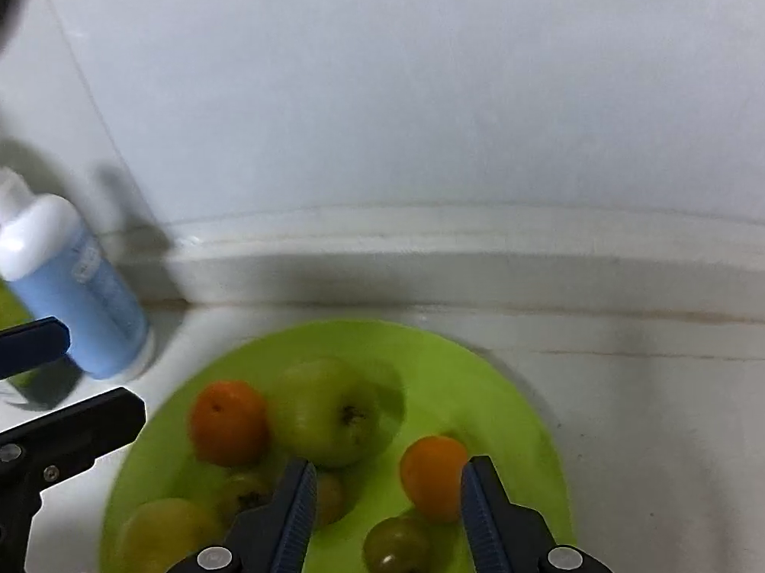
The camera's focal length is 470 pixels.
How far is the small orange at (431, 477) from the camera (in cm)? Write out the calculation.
Real span ≈ 3.3 cm
Endpoints: (424, 516), (439, 436)
Span in the image = √((439 - 424)² + (516 - 436)²) = 81 px
Depth = focal length · real span / span in the image = 470 · 3.3 / 81 = 19.1 cm
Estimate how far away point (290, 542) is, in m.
0.085
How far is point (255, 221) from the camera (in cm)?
27.0
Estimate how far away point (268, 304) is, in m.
0.304
